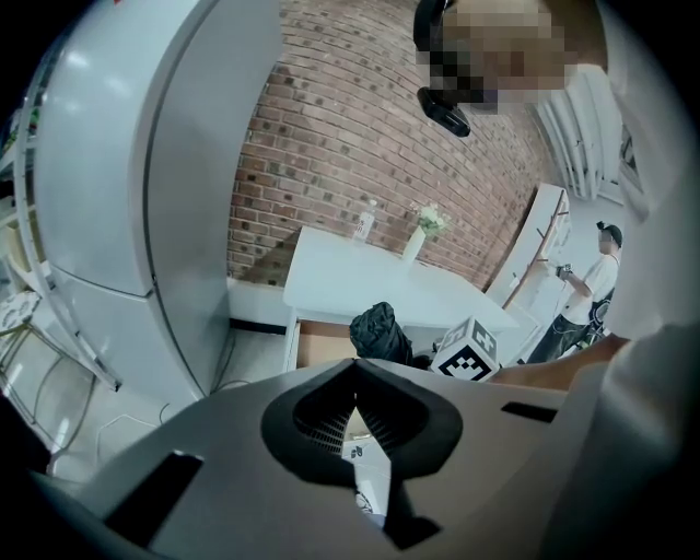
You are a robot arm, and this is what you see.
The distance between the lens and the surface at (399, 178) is 76cm.
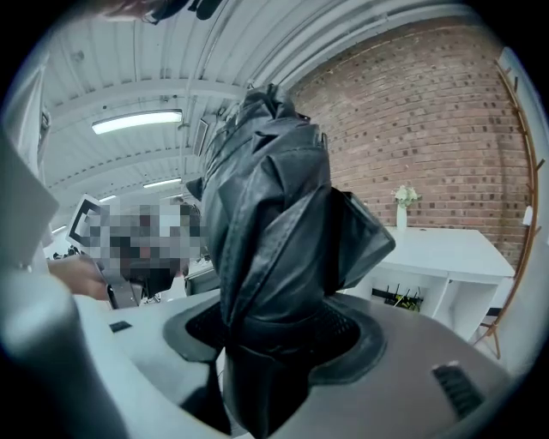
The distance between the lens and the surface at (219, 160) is 7cm.
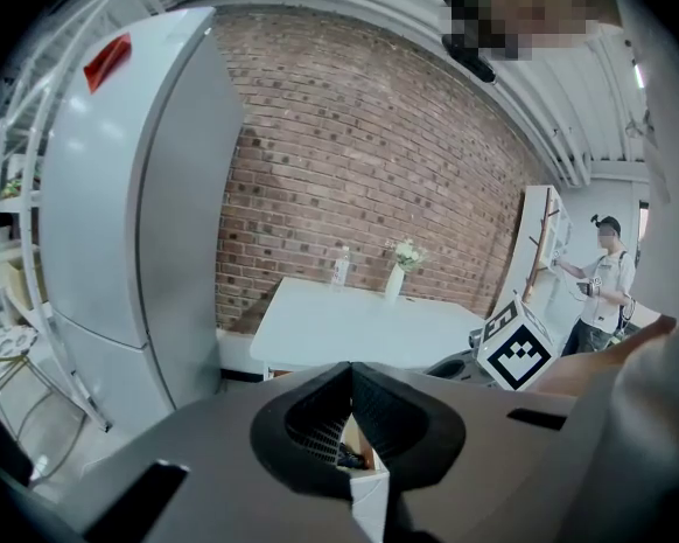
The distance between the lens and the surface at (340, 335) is 51cm.
